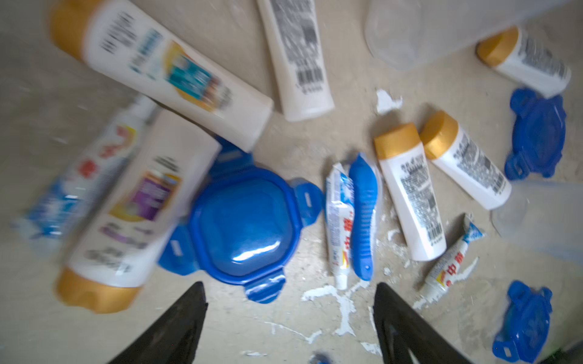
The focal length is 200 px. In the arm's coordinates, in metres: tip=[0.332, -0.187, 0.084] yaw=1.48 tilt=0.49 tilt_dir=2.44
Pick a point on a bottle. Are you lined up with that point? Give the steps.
Bottle: pixel (104, 32)
Where the gripper would land: (264, 242)
Gap right in the image ≈ -0.089 m
Gap up in the image ≈ 0.123 m
Image right, in the arm's axes = (cos(yaw), sin(yaw)) = (cos(1.48), sin(1.48)) = (0.091, 0.996)
Image up, in the arm's axes = (-sin(yaw), cos(yaw)) = (-0.996, 0.091)
Move = gap right × image right + gap up × image up = -0.089 × (0.091, 0.996) + 0.123 × (-0.996, 0.091) = (-0.131, -0.077) m
Goal = tip + move = (0.332, -0.187) + (-0.131, -0.077) = (0.201, -0.264) m
Distance to move = √((-0.131)² + (-0.077)²) = 0.152 m
Lined up (within 0.02 m)? 0.152 ≥ 0.02, so no
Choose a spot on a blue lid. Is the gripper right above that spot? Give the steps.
Blue lid: pixel (529, 132)
Where the gripper would land: (264, 242)
Gap right in the image ≈ 0.319 m
Gap up in the image ≈ 0.092 m
Image right, in the arm's axes = (cos(yaw), sin(yaw)) = (cos(1.48), sin(1.48)) = (0.091, 0.996)
Image up, in the arm's axes = (-sin(yaw), cos(yaw)) = (-0.996, 0.091)
Move = gap right × image right + gap up × image up = 0.319 × (0.091, 0.996) + 0.092 × (-0.996, 0.091) = (-0.063, 0.326) m
Goal = tip + move = (0.332, -0.187) + (-0.063, 0.326) = (0.269, 0.139) m
Distance to move = √((-0.063)² + 0.326²) = 0.332 m
Lined up (within 0.02 m)? 0.332 ≥ 0.02, so no
